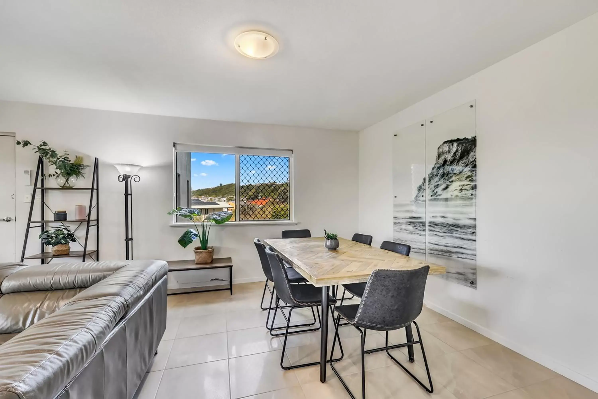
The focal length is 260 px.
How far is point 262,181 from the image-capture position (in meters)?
4.06

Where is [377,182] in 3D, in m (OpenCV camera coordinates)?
(1.19, -0.27, 3.91)

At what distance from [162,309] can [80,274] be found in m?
0.61

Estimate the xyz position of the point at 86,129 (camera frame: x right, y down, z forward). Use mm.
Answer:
(-2742, -897, 3307)

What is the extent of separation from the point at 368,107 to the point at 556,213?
2147mm

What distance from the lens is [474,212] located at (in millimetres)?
2436

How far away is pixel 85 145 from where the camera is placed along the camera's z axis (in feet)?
10.8

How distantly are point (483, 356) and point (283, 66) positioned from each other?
2913mm

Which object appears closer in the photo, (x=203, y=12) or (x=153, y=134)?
(x=203, y=12)

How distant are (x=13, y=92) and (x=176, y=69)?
209cm

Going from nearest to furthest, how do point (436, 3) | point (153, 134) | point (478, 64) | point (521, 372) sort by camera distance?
point (436, 3)
point (521, 372)
point (478, 64)
point (153, 134)

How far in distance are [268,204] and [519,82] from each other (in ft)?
10.6

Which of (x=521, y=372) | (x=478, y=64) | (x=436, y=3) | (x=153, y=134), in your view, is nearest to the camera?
(x=436, y=3)

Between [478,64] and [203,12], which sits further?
[478,64]

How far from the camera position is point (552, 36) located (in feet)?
6.17

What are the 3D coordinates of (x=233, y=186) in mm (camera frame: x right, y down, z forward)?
(-1000, -207, 3934)

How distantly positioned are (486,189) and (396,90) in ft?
4.42

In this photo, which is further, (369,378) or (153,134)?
(153,134)

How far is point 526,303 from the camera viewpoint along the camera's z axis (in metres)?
2.04

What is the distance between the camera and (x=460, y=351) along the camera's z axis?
2.11 meters

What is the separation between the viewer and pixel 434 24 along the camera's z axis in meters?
1.75

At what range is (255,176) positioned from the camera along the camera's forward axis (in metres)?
4.02

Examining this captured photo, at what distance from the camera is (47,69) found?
7.61ft
